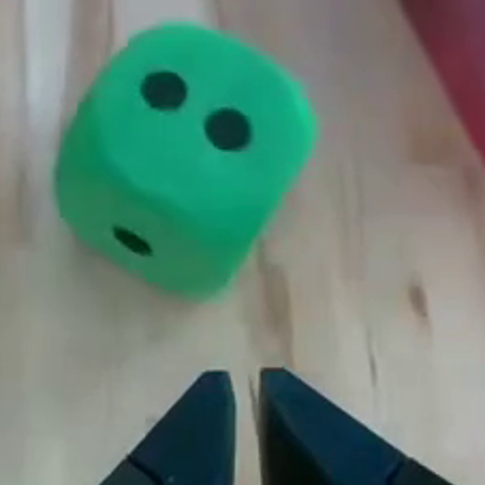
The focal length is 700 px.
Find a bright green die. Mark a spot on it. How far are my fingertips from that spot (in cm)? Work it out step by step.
Where the fingertips would meet: pixel (259, 409), depth ≈ 10.9 cm
Bright green die: pixel (189, 137), depth ≈ 24.4 cm
Ahead = object depth - fingertip depth = 24.4 - 10.9 = 13.5 cm
Right of the fingertips ≈ -1.1 cm
Down from the fingertips ≈ -7.2 cm
Distance = sqrt(ahead^2 + right^2 + down^2) = sqrt(13.5^2 + (-1.1)^2 + (-7.2)^2) = 15.3 cm
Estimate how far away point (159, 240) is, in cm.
25.5
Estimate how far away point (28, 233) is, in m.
0.31
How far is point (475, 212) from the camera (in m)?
0.34
